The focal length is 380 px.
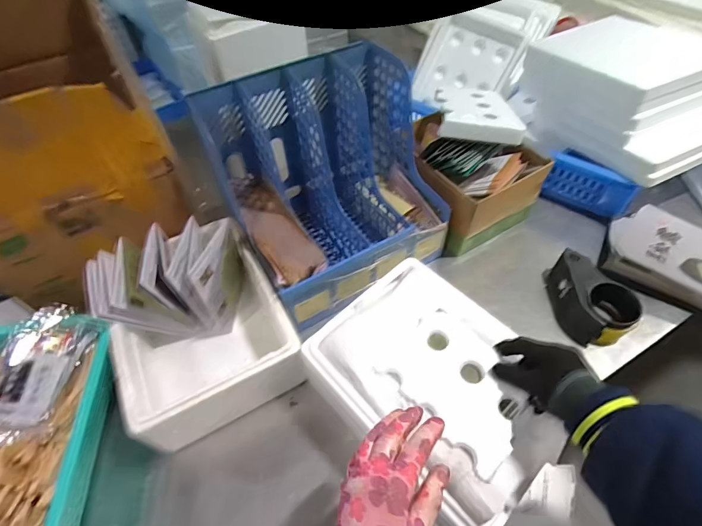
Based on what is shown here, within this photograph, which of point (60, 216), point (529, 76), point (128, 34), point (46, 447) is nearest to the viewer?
point (46, 447)

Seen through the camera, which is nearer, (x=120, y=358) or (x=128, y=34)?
(x=120, y=358)

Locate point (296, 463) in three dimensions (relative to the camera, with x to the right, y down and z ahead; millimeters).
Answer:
(-78, 286, 545)

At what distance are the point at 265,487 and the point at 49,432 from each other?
284 mm

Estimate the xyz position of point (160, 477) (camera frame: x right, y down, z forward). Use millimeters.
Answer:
(-260, 293, 524)

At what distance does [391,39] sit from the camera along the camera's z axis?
1297 mm

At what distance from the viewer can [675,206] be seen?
2.588ft

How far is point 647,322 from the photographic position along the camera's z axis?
64.6cm

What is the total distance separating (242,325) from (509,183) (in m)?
0.526

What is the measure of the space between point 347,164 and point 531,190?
351 mm

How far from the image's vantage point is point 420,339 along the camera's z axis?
0.497 metres

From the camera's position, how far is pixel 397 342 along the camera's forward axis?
496 mm

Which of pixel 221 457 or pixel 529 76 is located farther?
pixel 529 76

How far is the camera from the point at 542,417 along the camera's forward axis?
1.428 feet

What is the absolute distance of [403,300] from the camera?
539mm

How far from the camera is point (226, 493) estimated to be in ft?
1.691

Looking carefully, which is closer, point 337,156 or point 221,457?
point 221,457

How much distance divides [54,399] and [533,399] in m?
0.603

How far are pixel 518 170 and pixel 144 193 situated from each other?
0.626m

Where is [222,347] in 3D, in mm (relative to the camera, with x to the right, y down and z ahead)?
(-212, 139, 634)

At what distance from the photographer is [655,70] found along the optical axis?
0.760m

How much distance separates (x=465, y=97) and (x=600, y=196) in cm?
33.6

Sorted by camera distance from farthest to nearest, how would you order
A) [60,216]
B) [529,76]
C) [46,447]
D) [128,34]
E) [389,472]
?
[128,34] > [529,76] > [60,216] > [46,447] > [389,472]
